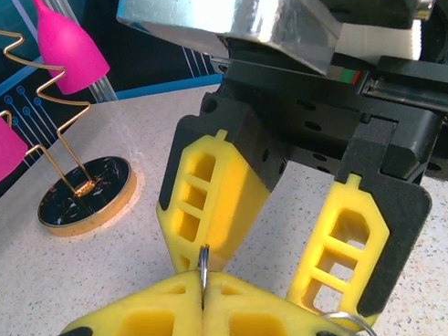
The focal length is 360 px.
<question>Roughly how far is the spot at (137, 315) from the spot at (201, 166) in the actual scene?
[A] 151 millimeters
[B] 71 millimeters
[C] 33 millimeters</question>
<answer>B</answer>
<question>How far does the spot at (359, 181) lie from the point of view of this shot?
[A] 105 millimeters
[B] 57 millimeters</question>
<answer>A</answer>
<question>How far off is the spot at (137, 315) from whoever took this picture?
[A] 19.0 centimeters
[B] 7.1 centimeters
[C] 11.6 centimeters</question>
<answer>B</answer>
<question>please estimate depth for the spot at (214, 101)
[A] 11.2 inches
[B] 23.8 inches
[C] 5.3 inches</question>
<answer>C</answer>
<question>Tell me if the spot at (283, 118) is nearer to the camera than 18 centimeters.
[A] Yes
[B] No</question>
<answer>A</answer>
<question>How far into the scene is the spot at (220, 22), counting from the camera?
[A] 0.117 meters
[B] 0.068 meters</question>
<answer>B</answer>
